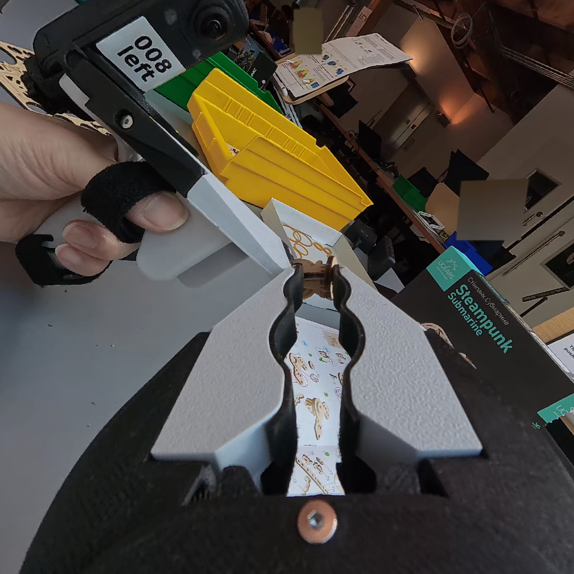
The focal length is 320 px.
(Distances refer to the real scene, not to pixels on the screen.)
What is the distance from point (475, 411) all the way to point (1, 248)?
289 millimetres

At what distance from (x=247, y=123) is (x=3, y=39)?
0.325 m

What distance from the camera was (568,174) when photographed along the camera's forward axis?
12.638 ft

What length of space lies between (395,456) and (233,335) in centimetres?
5.4

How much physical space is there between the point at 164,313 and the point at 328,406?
165 millimetres

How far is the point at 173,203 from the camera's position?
0.158 metres

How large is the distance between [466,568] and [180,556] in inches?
1.59

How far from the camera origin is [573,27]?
3605 millimetres

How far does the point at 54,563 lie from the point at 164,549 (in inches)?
0.71

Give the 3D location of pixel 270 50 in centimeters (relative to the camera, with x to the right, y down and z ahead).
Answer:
(-17.5, -301.1, 429.3)

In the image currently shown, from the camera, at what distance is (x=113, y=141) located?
18.1 cm

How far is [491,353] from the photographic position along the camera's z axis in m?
0.303

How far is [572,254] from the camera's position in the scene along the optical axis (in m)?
3.640

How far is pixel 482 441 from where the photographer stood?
0.060 meters

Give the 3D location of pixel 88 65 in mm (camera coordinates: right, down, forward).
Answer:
(-84, -96, 154)

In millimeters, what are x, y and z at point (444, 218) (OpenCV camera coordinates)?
(1105, -471, 2147)

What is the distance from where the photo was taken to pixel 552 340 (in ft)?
1.265

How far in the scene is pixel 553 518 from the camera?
48mm
